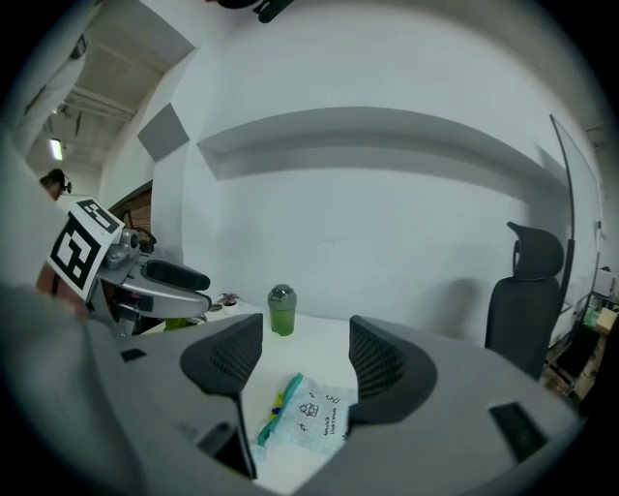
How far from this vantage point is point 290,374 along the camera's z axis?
0.888ft

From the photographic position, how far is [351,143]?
0.49 m

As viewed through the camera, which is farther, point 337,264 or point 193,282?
point 337,264

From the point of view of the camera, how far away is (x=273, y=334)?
0.41 m

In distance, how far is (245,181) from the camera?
613mm

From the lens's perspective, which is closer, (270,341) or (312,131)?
(270,341)

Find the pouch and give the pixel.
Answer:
[312, 416]

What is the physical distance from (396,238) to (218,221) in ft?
2.68

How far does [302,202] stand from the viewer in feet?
1.85

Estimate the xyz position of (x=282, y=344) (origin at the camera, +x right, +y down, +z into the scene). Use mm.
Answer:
(-76, 287, 370)

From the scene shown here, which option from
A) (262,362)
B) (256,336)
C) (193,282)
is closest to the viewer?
(256,336)

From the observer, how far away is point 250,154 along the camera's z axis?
590 millimetres

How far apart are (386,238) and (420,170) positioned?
30.5 centimetres

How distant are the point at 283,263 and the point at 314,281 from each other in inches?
5.99

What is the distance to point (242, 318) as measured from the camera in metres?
0.08

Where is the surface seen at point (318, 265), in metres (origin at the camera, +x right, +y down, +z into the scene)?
(0.038, 0.084, 0.580)

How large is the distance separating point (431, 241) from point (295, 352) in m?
0.61

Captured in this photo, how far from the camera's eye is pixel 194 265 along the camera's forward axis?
563mm
